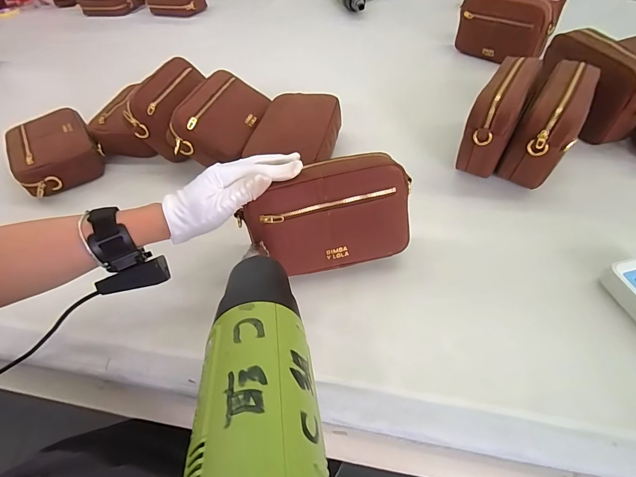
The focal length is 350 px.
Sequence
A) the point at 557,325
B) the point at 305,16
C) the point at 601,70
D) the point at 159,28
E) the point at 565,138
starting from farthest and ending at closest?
the point at 305,16 > the point at 159,28 > the point at 601,70 > the point at 565,138 > the point at 557,325

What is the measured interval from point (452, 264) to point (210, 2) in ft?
4.47

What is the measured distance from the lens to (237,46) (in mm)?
1192

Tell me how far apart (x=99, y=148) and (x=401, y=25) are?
93.6cm

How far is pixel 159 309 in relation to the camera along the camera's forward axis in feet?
1.43

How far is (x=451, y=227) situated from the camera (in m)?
0.49

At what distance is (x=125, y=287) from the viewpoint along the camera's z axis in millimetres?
384

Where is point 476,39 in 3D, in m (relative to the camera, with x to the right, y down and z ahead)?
(0.353, -0.445, 0.779)

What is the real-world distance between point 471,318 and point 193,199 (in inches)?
13.42

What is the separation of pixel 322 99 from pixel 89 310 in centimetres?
47.3

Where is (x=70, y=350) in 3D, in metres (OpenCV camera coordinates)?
(-0.287, 0.131, 0.405)

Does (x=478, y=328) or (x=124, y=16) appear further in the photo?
(x=124, y=16)

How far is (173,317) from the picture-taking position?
42.5 centimetres

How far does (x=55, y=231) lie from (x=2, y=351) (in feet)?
0.67

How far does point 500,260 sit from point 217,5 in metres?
1.34

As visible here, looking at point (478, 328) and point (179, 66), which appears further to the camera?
point (179, 66)

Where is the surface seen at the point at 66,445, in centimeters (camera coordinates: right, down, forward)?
(-34.6, 28.4, 48.0)

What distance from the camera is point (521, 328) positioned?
15.60 inches

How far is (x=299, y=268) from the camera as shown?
432 millimetres

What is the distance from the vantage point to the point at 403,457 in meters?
0.41

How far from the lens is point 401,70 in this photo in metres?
0.92

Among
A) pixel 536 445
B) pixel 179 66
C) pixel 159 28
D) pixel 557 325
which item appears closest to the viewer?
pixel 536 445
